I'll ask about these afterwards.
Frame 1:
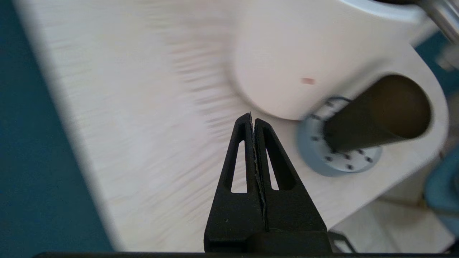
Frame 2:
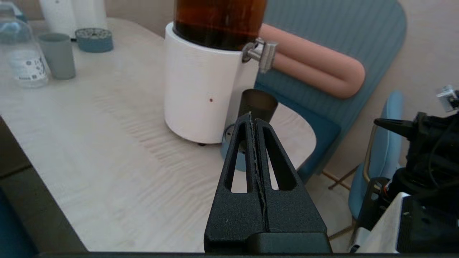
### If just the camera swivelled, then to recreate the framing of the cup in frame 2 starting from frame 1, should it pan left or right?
Right

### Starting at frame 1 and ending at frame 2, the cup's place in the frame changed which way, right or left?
Left

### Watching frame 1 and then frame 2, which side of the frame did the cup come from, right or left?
Right

